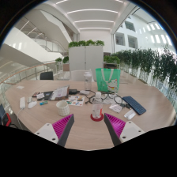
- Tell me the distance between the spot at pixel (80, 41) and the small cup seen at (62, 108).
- Approximately 306 centimeters
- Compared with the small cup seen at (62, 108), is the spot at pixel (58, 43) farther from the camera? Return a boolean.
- True
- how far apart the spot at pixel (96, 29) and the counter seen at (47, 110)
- Approximately 843 centimeters
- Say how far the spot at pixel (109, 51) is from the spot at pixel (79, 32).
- Approximately 412 centimeters
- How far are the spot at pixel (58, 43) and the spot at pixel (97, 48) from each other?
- Approximately 449 centimeters
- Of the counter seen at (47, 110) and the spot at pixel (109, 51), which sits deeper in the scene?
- The spot at pixel (109, 51)
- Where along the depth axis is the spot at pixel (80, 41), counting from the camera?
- Approximately 252 centimeters
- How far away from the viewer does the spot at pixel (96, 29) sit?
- Approximately 548 centimeters
